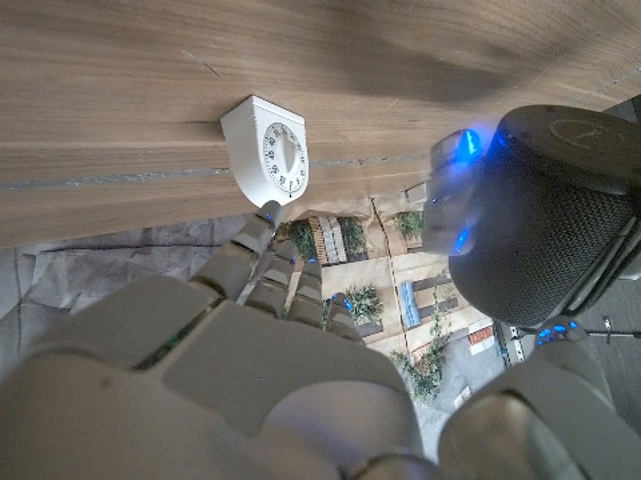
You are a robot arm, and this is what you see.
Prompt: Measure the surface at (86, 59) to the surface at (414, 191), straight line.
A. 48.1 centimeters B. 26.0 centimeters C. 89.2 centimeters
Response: C

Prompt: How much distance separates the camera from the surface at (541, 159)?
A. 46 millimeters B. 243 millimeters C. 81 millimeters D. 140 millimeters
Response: D

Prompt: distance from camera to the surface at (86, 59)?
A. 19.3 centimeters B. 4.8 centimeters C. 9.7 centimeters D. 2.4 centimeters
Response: A

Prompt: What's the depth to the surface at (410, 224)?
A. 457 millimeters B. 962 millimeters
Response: B

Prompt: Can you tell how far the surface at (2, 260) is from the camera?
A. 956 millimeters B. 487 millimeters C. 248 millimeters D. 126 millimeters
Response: B

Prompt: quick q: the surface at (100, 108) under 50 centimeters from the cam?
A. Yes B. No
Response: A

